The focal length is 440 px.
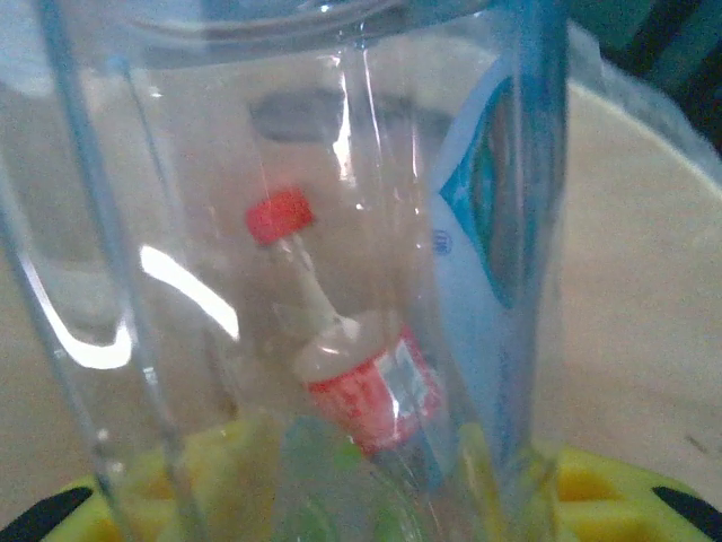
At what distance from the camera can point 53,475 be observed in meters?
0.213

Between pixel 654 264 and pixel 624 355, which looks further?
pixel 624 355

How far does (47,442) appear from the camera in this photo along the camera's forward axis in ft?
0.672

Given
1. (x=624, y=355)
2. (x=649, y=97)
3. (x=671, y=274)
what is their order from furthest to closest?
(x=649, y=97) > (x=624, y=355) > (x=671, y=274)

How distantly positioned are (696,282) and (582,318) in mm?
46

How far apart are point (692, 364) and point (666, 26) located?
0.619 feet

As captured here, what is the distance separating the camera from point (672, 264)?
143 millimetres

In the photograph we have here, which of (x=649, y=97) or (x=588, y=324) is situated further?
(x=649, y=97)

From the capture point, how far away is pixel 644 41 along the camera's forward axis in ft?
0.787

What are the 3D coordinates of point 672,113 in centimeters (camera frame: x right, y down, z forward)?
(19.4, -10.1, 27.3)

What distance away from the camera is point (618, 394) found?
6.87 inches

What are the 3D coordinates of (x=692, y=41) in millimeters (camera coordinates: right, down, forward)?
(177, -126, 236)

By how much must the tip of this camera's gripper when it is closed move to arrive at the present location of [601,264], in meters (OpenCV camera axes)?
(0.088, -0.039, 0.071)

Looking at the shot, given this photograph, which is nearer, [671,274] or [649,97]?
[671,274]

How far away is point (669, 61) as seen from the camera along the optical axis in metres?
0.248

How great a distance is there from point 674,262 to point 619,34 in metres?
0.165

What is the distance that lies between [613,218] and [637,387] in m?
0.067

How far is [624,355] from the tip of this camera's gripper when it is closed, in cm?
12.6

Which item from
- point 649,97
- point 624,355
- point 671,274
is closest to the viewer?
point 671,274

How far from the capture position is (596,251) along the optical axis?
0.537ft

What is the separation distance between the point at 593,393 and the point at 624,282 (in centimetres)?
5.0

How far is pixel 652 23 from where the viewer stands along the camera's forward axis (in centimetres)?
23.2

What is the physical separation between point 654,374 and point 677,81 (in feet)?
0.641

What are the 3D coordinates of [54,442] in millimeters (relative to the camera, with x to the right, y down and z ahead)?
(-146, 79, 207)

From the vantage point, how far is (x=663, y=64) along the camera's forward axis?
0.250 m
